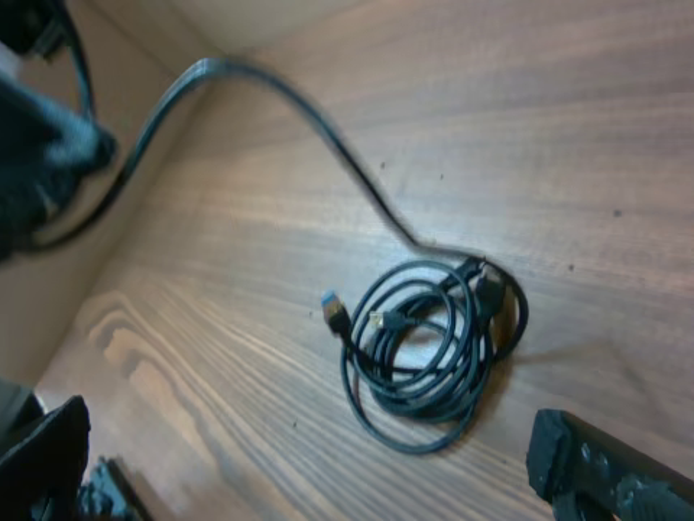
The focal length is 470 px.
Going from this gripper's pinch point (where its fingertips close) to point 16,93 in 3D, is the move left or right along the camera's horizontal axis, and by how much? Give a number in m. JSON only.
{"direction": "left", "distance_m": 0.136}

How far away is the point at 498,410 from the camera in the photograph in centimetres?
32.2

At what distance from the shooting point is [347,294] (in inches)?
18.02

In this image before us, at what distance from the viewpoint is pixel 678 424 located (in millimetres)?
262

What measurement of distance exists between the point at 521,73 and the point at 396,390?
314 millimetres

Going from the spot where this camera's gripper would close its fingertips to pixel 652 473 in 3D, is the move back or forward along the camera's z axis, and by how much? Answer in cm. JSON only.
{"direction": "back", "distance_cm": 2.5}

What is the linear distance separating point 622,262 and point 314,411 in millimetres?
267

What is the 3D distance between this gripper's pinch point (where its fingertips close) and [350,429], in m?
0.309

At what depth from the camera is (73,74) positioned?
0.830 m

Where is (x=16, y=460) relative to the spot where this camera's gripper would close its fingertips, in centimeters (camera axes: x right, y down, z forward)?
(-4.5, -0.4, -2.6)

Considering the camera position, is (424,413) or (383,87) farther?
(383,87)

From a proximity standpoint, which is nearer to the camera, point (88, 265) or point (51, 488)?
point (51, 488)

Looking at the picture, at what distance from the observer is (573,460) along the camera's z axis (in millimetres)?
87

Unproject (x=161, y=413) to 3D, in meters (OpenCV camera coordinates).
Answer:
(-0.228, 0.187, 0.559)

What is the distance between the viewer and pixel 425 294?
15.16 inches

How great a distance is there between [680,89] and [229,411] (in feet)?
1.567

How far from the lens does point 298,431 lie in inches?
16.43

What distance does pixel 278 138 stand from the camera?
2.263 feet

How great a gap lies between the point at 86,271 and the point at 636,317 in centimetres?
90.8

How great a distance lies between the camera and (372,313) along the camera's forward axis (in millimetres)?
421

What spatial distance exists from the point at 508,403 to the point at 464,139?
250 millimetres

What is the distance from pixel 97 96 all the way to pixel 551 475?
99.4 centimetres

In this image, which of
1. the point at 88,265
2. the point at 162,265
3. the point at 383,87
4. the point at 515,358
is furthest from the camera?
the point at 88,265

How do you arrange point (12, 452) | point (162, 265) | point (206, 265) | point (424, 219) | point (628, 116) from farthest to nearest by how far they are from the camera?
point (162, 265), point (206, 265), point (424, 219), point (628, 116), point (12, 452)

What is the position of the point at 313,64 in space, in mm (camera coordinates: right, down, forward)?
(-54, -306, 727)

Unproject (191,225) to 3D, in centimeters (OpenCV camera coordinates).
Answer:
(-25.1, -5.7, 74.1)

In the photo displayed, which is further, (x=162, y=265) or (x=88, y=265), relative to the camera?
(x=88, y=265)
